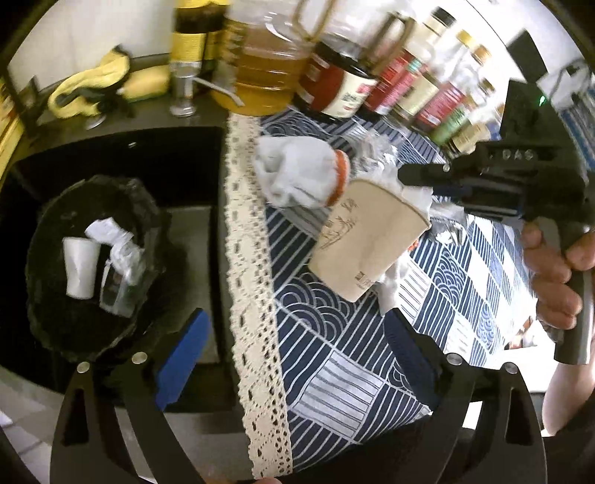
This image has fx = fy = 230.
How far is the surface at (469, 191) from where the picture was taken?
Close to 14.4 centimeters.

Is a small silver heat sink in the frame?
no

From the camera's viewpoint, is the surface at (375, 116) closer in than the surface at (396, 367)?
no

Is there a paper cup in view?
yes

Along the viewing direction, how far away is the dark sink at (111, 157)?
It's about 21.9 centimeters away.

